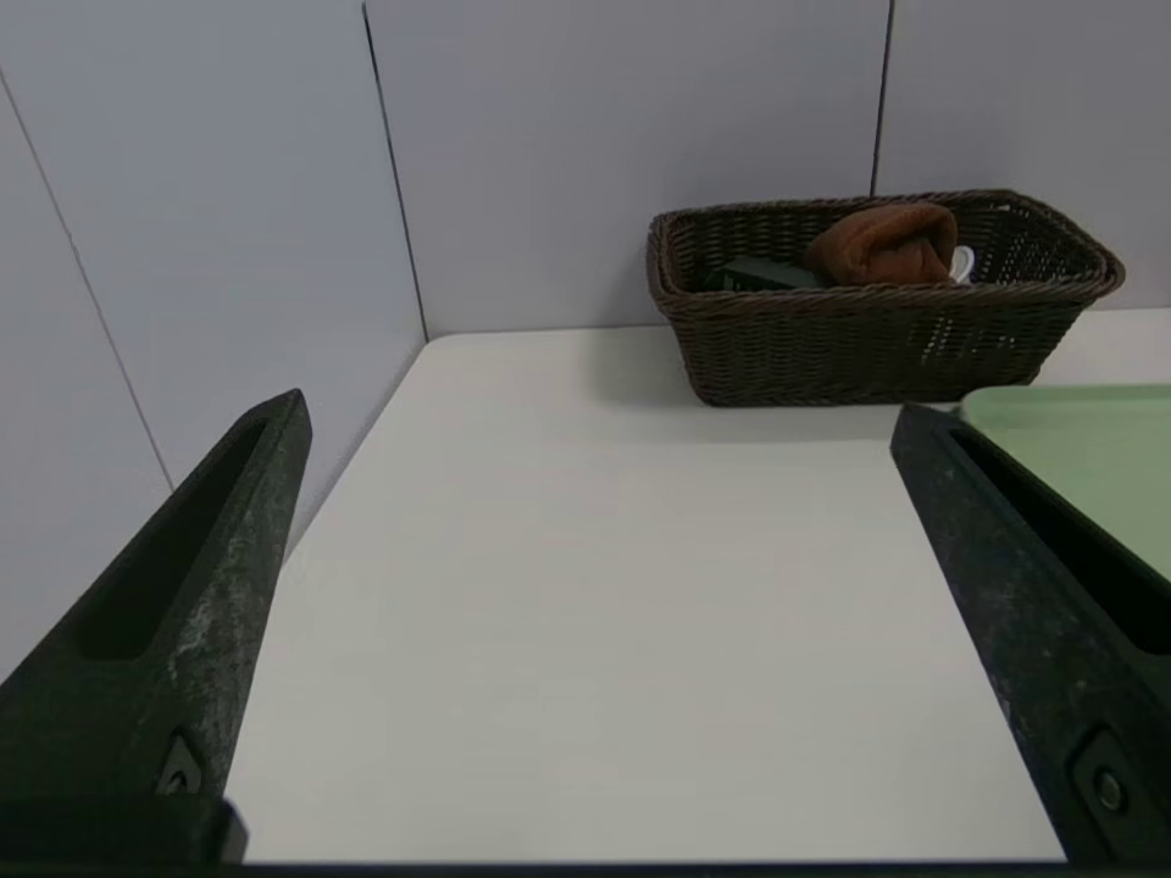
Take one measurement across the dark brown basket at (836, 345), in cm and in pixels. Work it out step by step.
Actual size: about 27.0 cm
Edges: (661, 312), (1116, 287)
Size in the image = sqrt((1116 - 661)^2 + (312 - 287)^2) = 456 px
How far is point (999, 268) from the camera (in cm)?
61.5
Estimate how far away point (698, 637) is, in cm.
39.7
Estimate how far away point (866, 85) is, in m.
0.601
